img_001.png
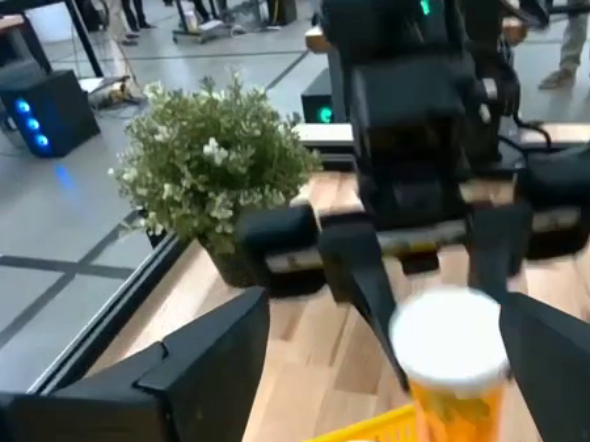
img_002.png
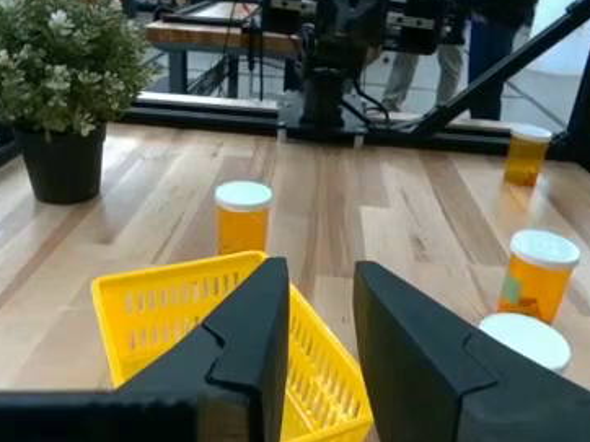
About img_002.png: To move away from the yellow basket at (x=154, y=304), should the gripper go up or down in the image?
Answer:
up
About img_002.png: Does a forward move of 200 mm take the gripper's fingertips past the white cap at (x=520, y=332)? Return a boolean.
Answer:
true
